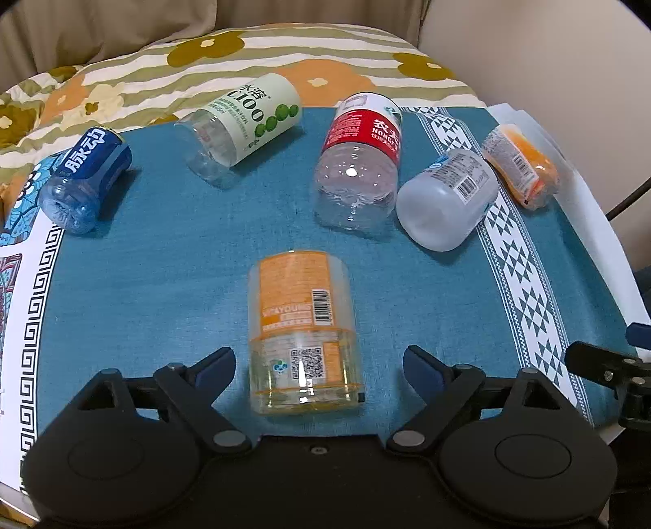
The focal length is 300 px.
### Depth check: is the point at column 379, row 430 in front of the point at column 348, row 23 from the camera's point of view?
Yes

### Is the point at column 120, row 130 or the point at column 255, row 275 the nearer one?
point at column 255, row 275

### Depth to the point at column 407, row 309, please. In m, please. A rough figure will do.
0.21

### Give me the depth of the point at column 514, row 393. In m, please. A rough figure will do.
0.07

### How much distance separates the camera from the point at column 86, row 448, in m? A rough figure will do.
0.04

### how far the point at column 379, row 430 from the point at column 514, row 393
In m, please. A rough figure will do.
0.11

